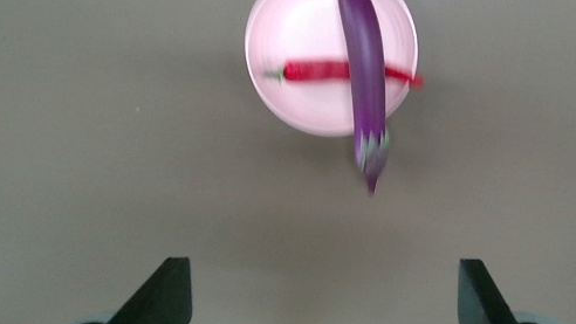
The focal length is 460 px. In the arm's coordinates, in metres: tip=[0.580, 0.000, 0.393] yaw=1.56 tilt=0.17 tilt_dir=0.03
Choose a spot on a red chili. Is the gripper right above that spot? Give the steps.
Red chili: pixel (323, 69)
Where the gripper would land: (343, 66)
Offset right in the picture ≈ -0.024 m
Offset up in the picture ≈ -0.002 m
Picture right, in the arm's axes = (cos(yaw), sin(yaw)) = (cos(1.56), sin(1.56)) = (0.011, 1.000)
Picture up, in the arm's axes = (-sin(yaw), cos(yaw)) = (-1.000, 0.011)
Move = offset right * picture right + offset up * picture up = -0.024 * (0.011, 1.000) + (-0.002) * (-1.000, 0.011) = (0.002, -0.024) m
Target = tip + move = (0.580, 0.000) + (0.002, -0.024) = (0.582, -0.024) m
Distance to move = sqrt(0.002^2 + (-0.024)^2) = 0.024 m
Lined up (within 0.02 m)? 0.024 >= 0.02, so no
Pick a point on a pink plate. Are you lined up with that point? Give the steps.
Pink plate: pixel (295, 19)
Where the gripper would land: (343, 66)
Offset right in the picture ≈ -0.056 m
Offset up in the picture ≈ 0.055 m
Picture right, in the arm's axes = (cos(yaw), sin(yaw)) = (cos(1.56), sin(1.56)) = (0.011, 1.000)
Picture up, in the arm's axes = (-sin(yaw), cos(yaw)) = (-1.000, 0.011)
Move = offset right * picture right + offset up * picture up = -0.056 * (0.011, 1.000) + 0.055 * (-1.000, 0.011) = (-0.056, -0.055) m
Target = tip + move = (0.580, 0.000) + (-0.056, -0.055) = (0.524, -0.055) m
Distance to move = sqrt((-0.056)^2 + (-0.055)^2) = 0.078 m
Lined up (within 0.02 m)? 0.078 >= 0.02, so no
